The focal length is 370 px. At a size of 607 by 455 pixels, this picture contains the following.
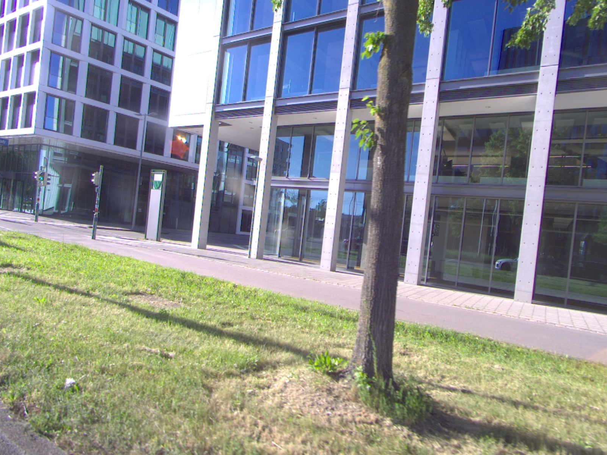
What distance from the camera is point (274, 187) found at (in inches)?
796

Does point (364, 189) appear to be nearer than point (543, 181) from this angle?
No

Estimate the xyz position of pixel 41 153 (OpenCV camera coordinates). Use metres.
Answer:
(-24.18, -6.55, 36.42)

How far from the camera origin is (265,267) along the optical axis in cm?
1490

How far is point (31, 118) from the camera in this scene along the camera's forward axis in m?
32.7

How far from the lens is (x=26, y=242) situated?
13436 mm

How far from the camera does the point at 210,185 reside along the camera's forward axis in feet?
67.6

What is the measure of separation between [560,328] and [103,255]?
546 inches

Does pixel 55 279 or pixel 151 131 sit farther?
pixel 151 131

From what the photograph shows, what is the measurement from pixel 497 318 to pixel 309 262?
11297 mm

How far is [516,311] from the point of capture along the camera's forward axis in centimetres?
996

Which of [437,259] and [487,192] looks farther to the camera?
[437,259]

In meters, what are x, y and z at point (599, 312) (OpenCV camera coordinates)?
(10.06, 2.76, 12.03)

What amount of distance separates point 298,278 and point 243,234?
1547 inches

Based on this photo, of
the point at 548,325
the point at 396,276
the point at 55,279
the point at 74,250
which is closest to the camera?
the point at 396,276

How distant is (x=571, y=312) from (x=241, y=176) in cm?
4451

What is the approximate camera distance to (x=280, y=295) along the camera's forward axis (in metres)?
9.03

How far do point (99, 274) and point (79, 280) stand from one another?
0.85 m

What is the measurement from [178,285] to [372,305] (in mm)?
4592

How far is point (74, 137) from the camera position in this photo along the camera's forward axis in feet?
111

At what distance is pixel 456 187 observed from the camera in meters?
14.7

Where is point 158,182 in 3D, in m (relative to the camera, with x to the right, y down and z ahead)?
(-8.61, -2.57, 22.95)

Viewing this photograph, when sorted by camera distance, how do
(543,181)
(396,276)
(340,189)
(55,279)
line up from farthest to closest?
(340,189) → (543,181) → (55,279) → (396,276)
